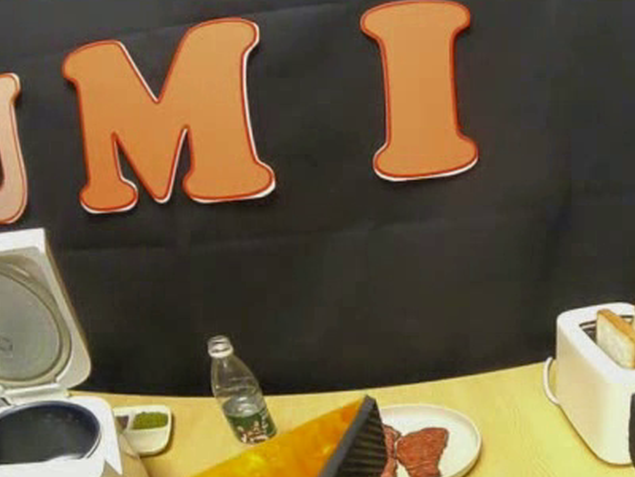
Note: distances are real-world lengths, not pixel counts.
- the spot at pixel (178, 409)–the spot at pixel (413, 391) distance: 42.8 cm
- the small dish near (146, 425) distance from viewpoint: 80.2 cm
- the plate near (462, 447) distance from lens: 60.6 cm
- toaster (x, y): (623, 377)
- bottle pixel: (243, 393)
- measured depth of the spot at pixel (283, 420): 78.3 cm
